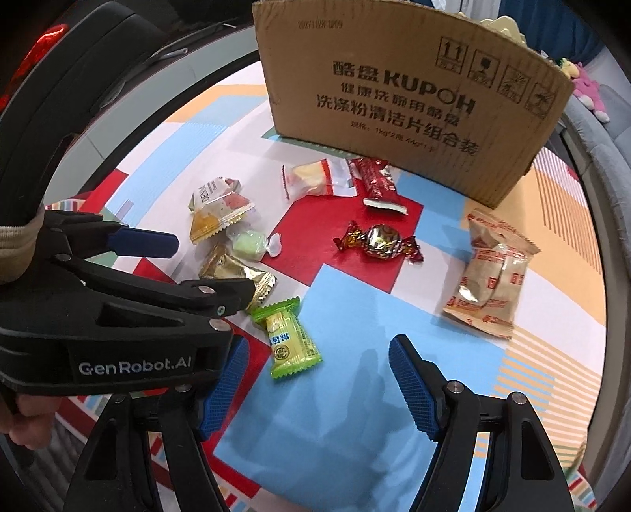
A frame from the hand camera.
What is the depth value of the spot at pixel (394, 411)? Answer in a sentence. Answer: Along the camera's viewing axis, the spot at pixel (394, 411) is 5.0 in out.
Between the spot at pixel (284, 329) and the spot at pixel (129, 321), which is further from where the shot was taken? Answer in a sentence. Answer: Ranking the spot at pixel (129, 321) and the spot at pixel (284, 329) by depth, the farther comes out as the spot at pixel (284, 329).
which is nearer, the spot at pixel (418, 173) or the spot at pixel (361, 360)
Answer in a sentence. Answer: Looking at the spot at pixel (418, 173) and the spot at pixel (361, 360), what sits nearer the lens is the spot at pixel (361, 360).
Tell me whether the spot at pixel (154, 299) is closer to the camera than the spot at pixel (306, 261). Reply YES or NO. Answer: YES
